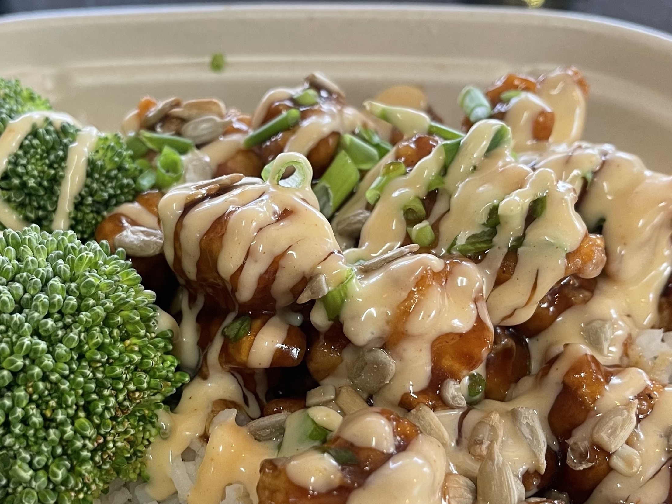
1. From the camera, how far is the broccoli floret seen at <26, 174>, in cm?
21.2
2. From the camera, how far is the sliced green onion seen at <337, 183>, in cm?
21.2
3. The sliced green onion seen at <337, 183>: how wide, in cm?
0.7
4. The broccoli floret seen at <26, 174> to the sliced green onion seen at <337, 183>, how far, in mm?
62
